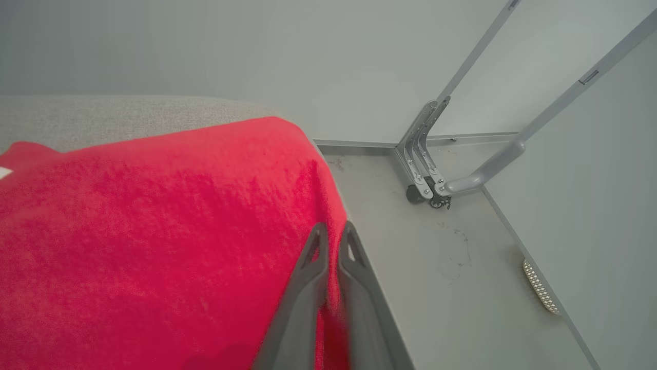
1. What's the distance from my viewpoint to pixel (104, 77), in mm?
420 millimetres
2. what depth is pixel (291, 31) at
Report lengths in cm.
45.4 centimetres
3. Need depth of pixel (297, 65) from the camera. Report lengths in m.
0.512 metres
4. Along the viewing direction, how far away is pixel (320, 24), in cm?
45.9 centimetres
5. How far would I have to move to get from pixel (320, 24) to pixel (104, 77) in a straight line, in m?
0.391 metres
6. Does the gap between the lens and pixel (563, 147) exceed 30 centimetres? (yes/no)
Yes
